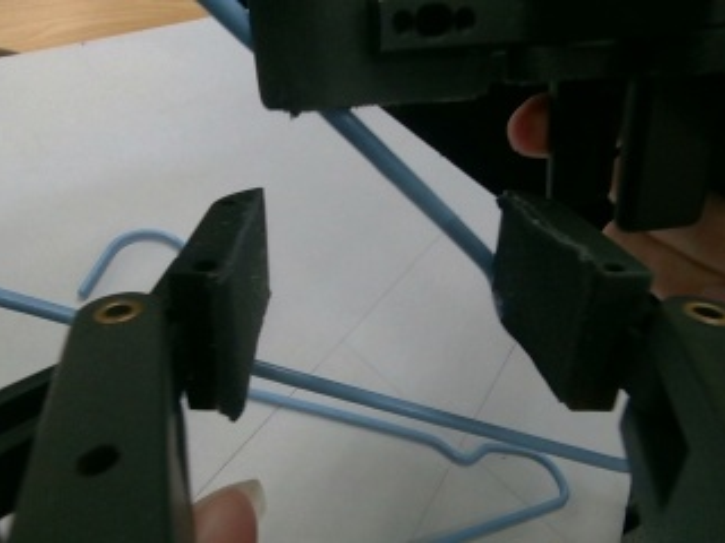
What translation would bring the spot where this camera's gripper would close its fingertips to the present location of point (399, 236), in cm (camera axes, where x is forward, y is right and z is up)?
(26.6, 2.6, 2.2)

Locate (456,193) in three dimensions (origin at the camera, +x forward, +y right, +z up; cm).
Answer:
(43.7, 8.3, 6.9)

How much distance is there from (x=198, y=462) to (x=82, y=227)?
147 mm

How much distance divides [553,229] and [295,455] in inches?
7.58

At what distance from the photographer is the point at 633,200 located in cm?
9.7

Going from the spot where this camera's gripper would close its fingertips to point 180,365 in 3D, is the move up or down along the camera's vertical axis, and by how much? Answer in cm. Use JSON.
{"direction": "down", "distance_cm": 2.1}

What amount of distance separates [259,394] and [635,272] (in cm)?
20.8

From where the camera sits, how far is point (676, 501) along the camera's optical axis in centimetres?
6.4

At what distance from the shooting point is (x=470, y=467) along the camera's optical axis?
27.9 centimetres

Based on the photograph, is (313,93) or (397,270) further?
(397,270)

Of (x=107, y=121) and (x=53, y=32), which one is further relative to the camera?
(x=53, y=32)

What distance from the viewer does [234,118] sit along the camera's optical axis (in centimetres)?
38.1

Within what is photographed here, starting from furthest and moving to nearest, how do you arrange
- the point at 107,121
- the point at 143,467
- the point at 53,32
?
the point at 53,32 > the point at 107,121 > the point at 143,467

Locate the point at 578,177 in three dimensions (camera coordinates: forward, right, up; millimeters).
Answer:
(121, 53, 23)

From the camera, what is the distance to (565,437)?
320 millimetres

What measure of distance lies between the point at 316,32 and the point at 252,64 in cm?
39.8

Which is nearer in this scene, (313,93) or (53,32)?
(313,93)

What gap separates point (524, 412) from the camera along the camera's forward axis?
0.318 meters

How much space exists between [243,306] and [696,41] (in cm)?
8.0

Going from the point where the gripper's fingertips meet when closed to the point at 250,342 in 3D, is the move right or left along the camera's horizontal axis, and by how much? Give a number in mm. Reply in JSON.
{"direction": "left", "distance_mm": 24}

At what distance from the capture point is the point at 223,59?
0.421 metres

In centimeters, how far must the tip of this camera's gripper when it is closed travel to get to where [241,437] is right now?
16.7

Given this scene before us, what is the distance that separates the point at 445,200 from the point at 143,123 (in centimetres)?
24.3

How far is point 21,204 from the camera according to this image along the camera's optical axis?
0.264m

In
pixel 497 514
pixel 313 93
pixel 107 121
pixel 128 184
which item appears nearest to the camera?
pixel 313 93

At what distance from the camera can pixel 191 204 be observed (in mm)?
312

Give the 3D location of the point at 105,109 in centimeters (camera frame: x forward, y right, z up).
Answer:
(33.1, -17.6, 11.1)
